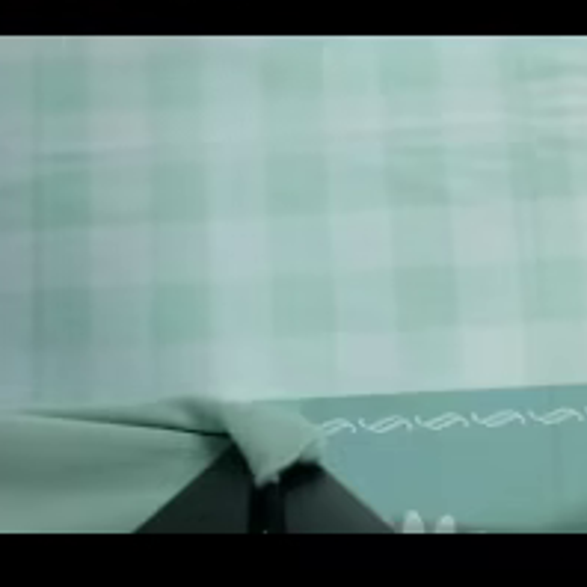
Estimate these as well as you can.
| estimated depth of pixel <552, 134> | 47.9 centimetres |
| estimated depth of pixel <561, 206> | 47.1 centimetres |
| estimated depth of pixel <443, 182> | 47.5 centimetres |
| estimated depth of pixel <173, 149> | 47.7 centimetres |
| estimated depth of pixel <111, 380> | 44.3 centimetres |
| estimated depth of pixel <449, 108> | 48.4 centimetres |
